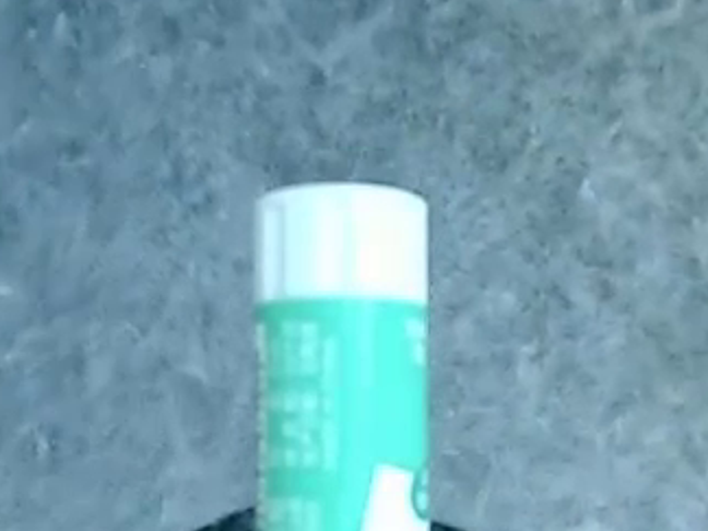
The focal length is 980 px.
Weighing pixel (239, 497) against the green glue stick near (337, 486) for camera distance, the nearer is the green glue stick near (337, 486).
Measured from the camera, pixel (250, 455) is 22.1 centimetres away.
The camera depth at pixel (57, 140) is 20.5 centimetres.
Pixel (641, 33) sits 19.7 centimetres from the camera.
The actual distance between pixel (444, 488) and the green glue stick near (337, 486) is close to 12.0 centimetres.
The camera is separated from pixel (71, 140) by 20.5 centimetres.
Pixel (239, 497) and pixel (114, 119) sit about 8.7 centimetres from each other.
The distance from the camera to pixel (444, 488) comes out to 22.2 centimetres.
